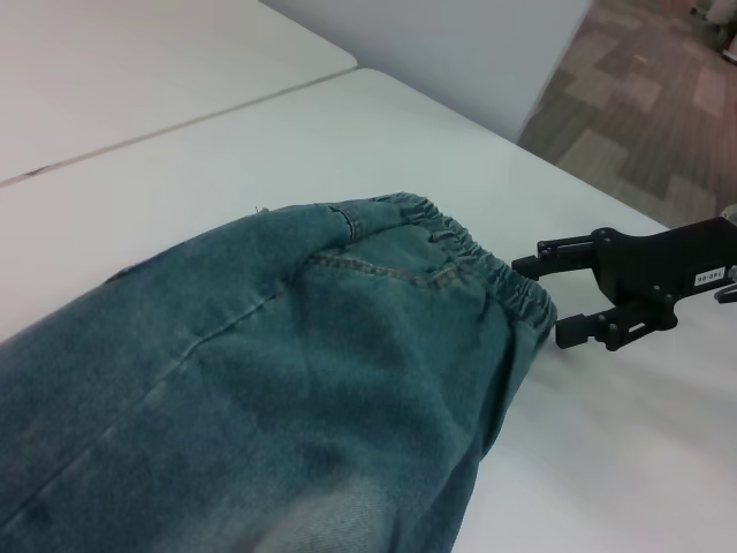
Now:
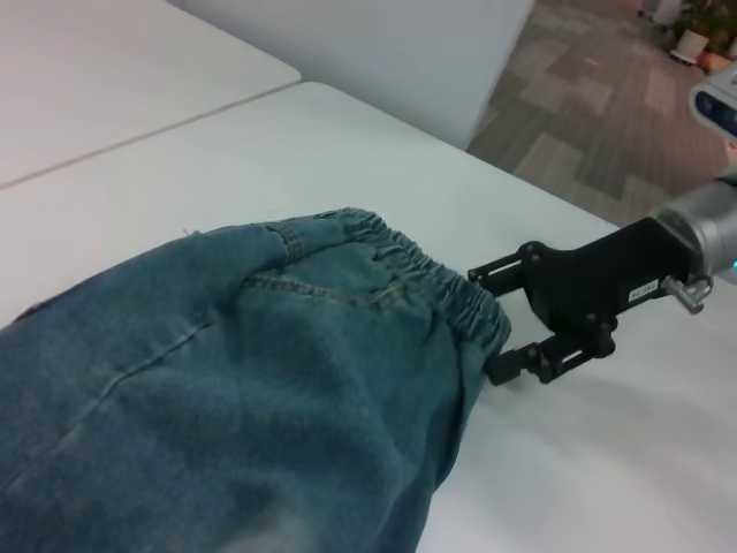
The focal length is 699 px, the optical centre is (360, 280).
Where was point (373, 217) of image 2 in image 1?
[426, 202]
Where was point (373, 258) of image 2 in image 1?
[429, 240]
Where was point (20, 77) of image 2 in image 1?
[96, 55]
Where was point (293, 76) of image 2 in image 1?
[349, 62]
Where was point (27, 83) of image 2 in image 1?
[103, 61]
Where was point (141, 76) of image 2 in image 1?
[207, 58]
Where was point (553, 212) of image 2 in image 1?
[601, 207]
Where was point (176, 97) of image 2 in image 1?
[240, 80]
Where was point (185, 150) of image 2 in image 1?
[250, 131]
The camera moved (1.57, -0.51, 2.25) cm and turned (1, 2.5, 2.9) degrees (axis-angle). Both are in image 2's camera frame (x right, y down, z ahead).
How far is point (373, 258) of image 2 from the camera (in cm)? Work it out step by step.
Same point in image 1: (429, 240)
Lens distortion: small
Corrected for the turn = (429, 240) rotated by (-1, -2.5, -2.9) degrees = (396, 250)
Disparity in x = 396 - 373 = 23 px
Pixels from centre = 396 - 360 = 36 px
Depth = (focal length * move right - pixels from centre * move ahead) / disparity = (699 * 1.57 - 36 * 2.25) / 23 = (1097.43 - 81) / 23 = 1016.43 / 23 = 44.2 cm
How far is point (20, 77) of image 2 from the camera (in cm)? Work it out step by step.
Same point in image 1: (96, 55)
Lens distortion: small
Corrected for the turn = (96, 55) rotated by (-1, -2.5, -2.9) degrees = (51, 79)
Disparity in x = 51 - 20 = 31 px
Pixels from centre = 51 - 360 = -309 px
Depth = (focal length * move right - pixels from centre * move ahead) / disparity = (699 * 1.57 - (-309) * 2.25) / 31 = (1097.43 - (-695.25)) / 31 = 1792.68 / 31 = 57.8 cm
